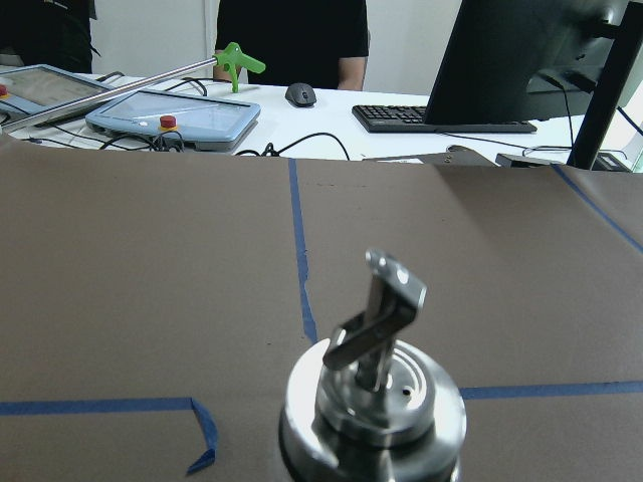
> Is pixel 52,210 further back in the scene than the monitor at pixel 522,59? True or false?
false
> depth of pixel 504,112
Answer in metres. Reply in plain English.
Pixel 504,112 has a depth from the camera of 0.759 m.
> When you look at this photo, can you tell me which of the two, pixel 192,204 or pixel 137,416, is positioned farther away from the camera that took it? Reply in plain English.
Between pixel 137,416 and pixel 192,204, the one that lies farther from the camera is pixel 192,204.
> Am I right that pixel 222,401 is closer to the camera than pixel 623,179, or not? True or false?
true
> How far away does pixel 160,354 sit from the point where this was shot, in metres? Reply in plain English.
From where the picture was taken, pixel 160,354 is about 0.342 m away.
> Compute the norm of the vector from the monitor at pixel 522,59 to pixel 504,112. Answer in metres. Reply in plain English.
From the monitor at pixel 522,59 to pixel 504,112 it is 0.088 m.
